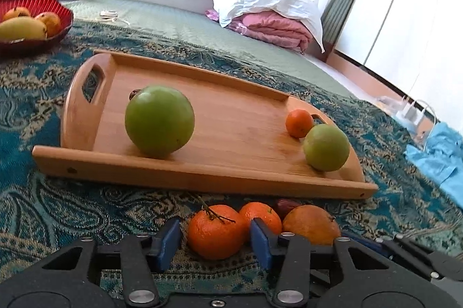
The distance from the camera to the green round fruit @ column 159, row 116 is 18.3 centimetres.
Width-wise, the green round fruit @ column 159, row 116 comes in at 5.5 centimetres.
The distance from the camera to the teal paisley cloth is 11.5 centimetres.
